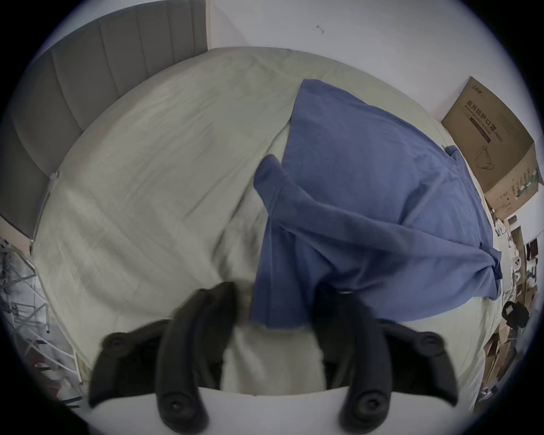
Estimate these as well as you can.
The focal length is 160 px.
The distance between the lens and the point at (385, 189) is 0.172 meters.
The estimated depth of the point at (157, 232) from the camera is 0.104 meters.
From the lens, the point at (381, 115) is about 0.217 meters away.
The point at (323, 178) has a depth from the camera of 0.163 meters.
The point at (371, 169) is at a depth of 0.191 meters.
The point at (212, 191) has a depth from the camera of 0.123 meters.
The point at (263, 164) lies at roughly 0.137 meters from the camera.
